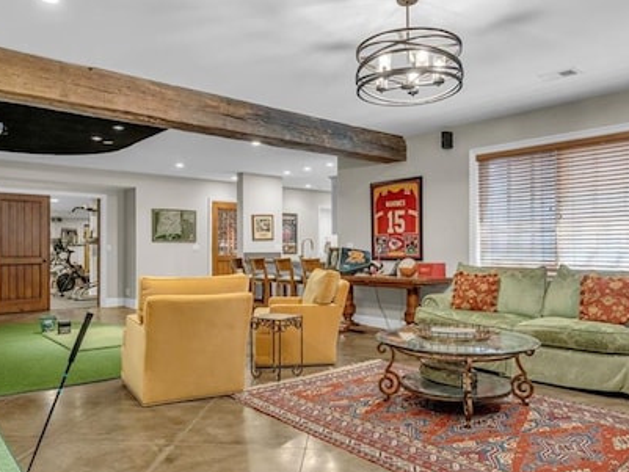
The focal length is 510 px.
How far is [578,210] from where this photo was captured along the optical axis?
518cm

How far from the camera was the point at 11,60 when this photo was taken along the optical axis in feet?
12.1

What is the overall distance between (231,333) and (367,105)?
2.80 m

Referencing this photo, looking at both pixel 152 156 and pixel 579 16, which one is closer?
pixel 579 16

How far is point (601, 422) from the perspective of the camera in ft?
10.4

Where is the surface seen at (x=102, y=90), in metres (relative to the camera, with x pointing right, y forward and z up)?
(-1.70, 4.10, 1.17)

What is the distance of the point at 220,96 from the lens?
4.80 metres

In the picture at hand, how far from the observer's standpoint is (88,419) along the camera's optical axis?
3.25m

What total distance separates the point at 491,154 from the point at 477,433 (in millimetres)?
3680

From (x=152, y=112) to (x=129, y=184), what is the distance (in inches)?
206

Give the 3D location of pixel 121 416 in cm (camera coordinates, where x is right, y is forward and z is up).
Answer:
(-127, 330, -119)

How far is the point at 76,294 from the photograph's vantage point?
37.9 ft

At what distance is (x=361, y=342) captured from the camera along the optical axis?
5832 mm

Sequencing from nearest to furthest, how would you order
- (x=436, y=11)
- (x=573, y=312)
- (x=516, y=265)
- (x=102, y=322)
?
(x=436, y=11) → (x=573, y=312) → (x=516, y=265) → (x=102, y=322)

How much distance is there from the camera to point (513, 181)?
224 inches

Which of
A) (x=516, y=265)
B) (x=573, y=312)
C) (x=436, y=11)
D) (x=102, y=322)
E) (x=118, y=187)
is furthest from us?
(x=118, y=187)

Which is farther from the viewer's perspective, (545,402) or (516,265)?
(516,265)

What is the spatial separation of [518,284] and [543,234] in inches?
32.6

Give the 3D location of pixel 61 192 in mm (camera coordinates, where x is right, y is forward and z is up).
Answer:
(-4558, 9147, 784)

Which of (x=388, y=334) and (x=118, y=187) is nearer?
(x=388, y=334)

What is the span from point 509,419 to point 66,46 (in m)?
3.91

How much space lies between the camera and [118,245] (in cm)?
975

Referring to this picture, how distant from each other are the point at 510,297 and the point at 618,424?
1870 millimetres
